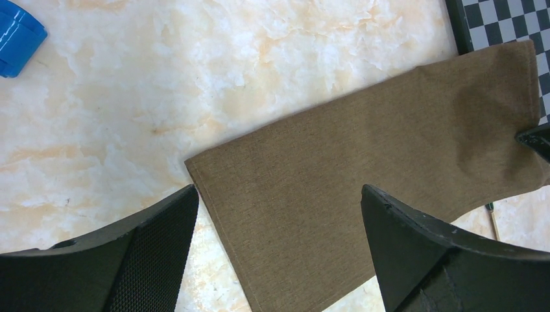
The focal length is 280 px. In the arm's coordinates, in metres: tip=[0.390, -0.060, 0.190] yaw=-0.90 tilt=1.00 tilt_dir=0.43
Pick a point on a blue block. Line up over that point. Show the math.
Blue block: at (16, 39)
Going straight down, the gripper lands at: (225, 185)
Error right in the image ~ -0.177 m
Error up in the image ~ 0.119 m
Image right, in the arm's axes = (cos(yaw), sin(yaw)) = (cos(-0.90), sin(-0.90)) = (0.622, -0.783)
Image up, in the arm's axes = (-sin(yaw), cos(yaw)) = (0.783, 0.622)
Move = error right * image right + error up * image up = -0.177 * (0.622, -0.783) + 0.119 * (0.783, 0.622) = (-0.017, 0.213) m
Target = tip + move = (0.390, -0.060) + (-0.017, 0.213) = (0.373, 0.153) m
Length of the move = sqrt((-0.017)**2 + 0.213**2) = 0.214 m
Lined up already (within 0.02 m)? 0.214 >= 0.02, so no
